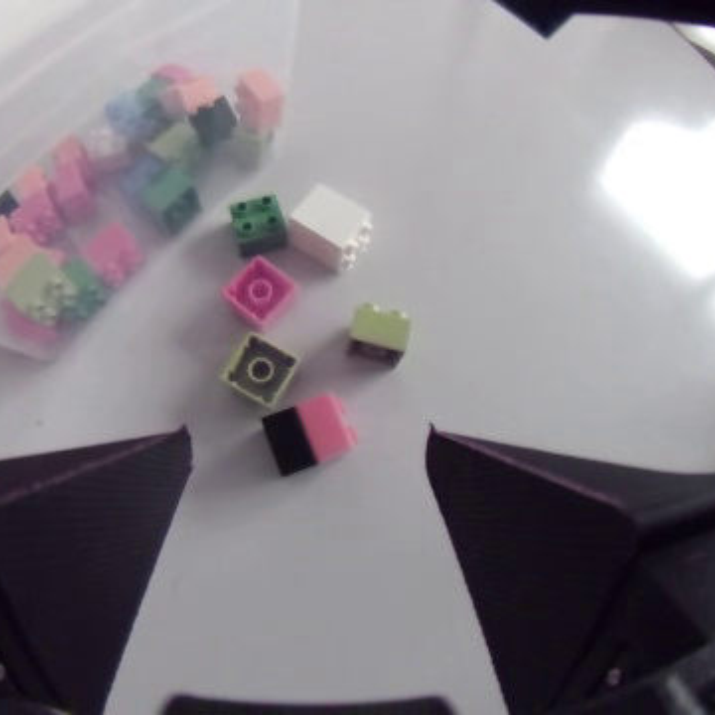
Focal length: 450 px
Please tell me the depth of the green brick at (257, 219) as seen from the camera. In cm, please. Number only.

27.6

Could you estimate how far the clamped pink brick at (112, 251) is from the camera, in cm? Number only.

24.1

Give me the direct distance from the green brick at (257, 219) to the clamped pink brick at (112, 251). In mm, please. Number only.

92

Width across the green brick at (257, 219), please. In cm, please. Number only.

3.1

